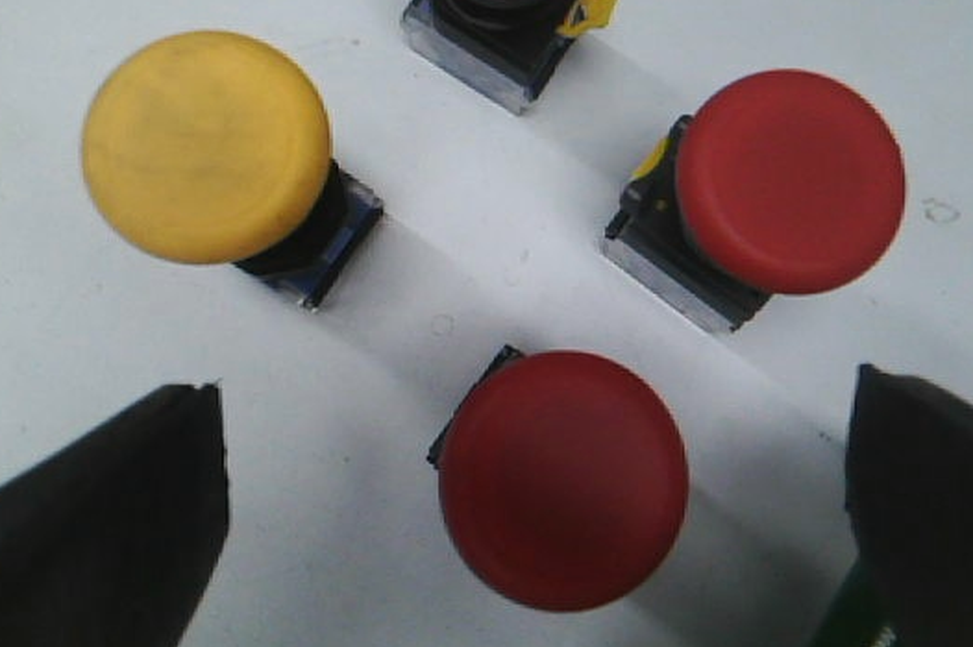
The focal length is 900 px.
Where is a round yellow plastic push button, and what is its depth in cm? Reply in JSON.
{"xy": [208, 150], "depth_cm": 14.2}
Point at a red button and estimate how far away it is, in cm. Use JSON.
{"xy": [561, 461], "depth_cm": 13.8}
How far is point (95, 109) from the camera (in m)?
0.143
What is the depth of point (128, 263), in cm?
21.1
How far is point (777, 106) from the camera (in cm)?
15.2
